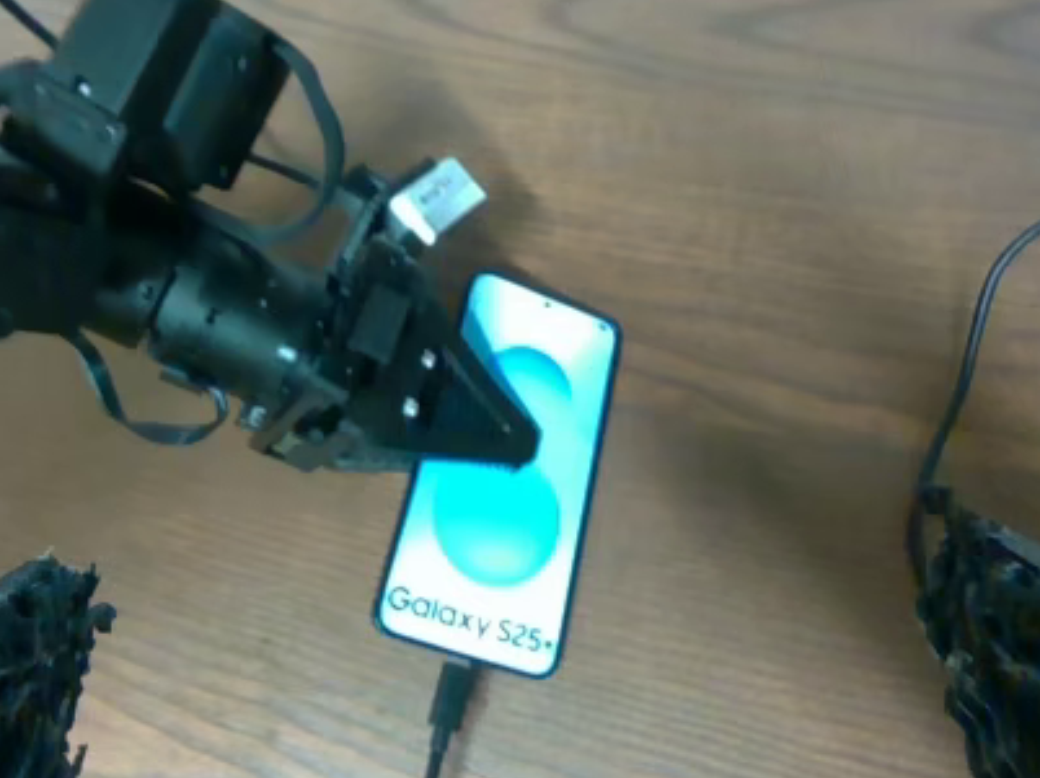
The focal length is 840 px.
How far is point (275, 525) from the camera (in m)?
0.366
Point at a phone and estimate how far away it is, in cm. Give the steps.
Location: (492, 525)
Endpoints: (460, 656), (562, 301)
Apparent span = √((562 - 460)² + (656 - 301)²) = 369 px
Physical span ≈ 16.0 cm
Depth = focal length · physical span / apparent span = 840 · 16.0 / 369 = 36.4 cm
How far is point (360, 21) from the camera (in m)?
0.520
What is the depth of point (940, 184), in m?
0.417
